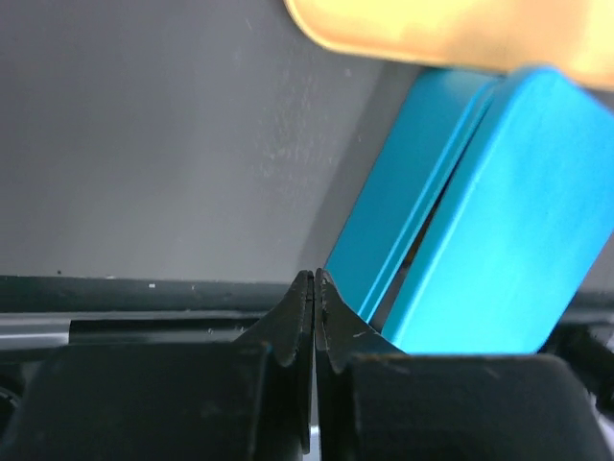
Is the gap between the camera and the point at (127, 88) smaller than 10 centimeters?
nope
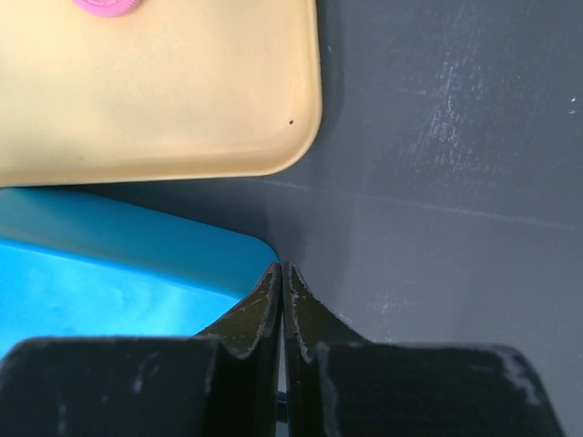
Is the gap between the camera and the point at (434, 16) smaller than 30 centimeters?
yep
